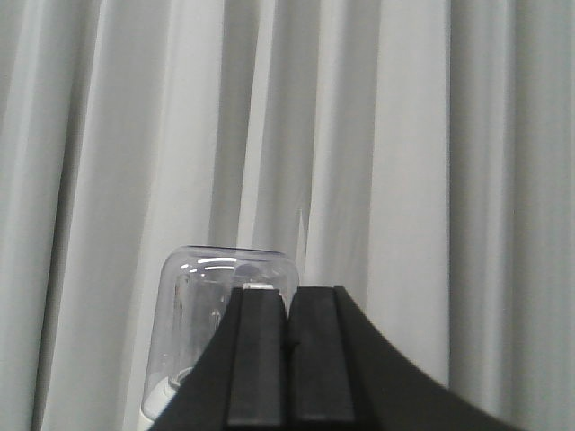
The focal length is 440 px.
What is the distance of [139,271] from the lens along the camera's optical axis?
738mm

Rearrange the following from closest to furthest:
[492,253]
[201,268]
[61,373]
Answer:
[201,268], [61,373], [492,253]

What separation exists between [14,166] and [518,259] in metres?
0.831

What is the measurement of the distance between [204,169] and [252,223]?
0.118 meters

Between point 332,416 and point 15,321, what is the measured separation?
0.758 m

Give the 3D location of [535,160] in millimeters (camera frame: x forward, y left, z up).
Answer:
(757, -419, 72)

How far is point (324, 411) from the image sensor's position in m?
0.072

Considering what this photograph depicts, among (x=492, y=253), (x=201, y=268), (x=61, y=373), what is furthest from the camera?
(x=492, y=253)

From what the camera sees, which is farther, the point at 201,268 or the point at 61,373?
the point at 61,373

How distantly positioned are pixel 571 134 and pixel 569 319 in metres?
0.303

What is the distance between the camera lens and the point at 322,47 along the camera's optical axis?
78.0 centimetres

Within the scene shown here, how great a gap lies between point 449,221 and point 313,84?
331mm

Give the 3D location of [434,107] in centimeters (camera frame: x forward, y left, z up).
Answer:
(74.4, -24.6, 15.9)

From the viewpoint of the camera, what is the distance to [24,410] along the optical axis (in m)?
0.682

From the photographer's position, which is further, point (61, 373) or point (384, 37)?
point (384, 37)

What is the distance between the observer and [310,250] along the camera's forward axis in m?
0.724

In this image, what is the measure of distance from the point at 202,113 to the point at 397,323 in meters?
0.473

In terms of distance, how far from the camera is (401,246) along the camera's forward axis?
29.29 inches

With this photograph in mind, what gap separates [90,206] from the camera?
0.707 meters

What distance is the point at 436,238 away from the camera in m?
0.728

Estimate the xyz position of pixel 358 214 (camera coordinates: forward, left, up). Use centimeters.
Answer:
(75.8, -12.2, -2.0)

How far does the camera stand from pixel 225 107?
0.755 m

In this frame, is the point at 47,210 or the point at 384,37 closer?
the point at 47,210
